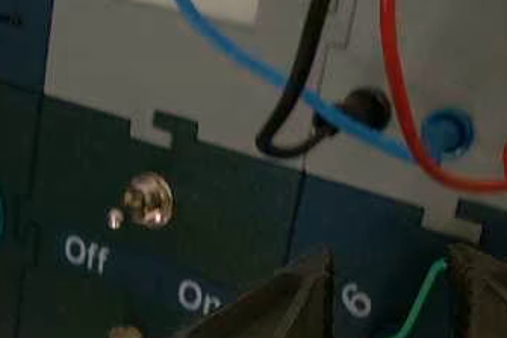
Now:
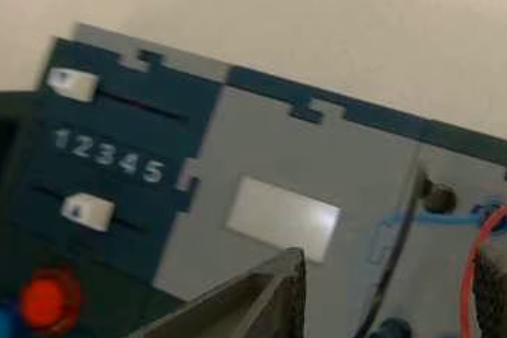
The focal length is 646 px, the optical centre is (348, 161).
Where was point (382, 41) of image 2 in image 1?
out of view
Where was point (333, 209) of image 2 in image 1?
out of view
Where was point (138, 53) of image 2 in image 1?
out of view
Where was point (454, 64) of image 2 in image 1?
out of view
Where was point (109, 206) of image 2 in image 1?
out of view
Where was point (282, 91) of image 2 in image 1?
out of view
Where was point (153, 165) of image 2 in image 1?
out of view
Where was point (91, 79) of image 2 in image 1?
out of view
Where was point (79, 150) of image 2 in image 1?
out of view
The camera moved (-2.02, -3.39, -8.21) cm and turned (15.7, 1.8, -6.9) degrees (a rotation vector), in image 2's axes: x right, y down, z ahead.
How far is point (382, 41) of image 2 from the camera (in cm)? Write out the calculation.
Same point in image 1: out of view, so can't triangulate
Depth ≈ 37.7 cm
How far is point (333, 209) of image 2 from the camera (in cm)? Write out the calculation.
Same point in image 1: out of view, so can't triangulate
Depth ≈ 27.6 cm
